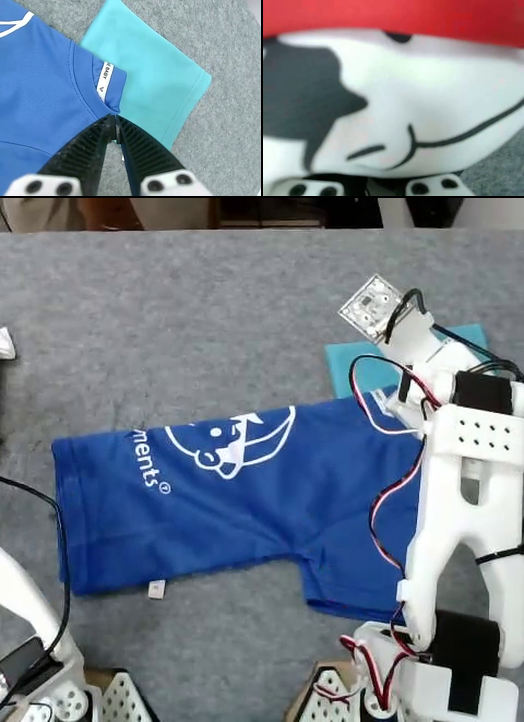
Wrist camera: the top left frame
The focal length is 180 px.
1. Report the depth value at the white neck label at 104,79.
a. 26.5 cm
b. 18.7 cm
b.
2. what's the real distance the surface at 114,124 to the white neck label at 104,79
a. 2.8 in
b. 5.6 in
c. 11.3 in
a.
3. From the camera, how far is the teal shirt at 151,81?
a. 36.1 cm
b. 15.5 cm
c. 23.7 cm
c.
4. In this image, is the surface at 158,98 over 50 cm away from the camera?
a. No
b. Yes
a.
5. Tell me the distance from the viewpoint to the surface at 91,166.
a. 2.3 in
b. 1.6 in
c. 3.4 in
c.
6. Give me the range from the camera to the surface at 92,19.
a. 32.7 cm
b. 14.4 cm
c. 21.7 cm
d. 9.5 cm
c.
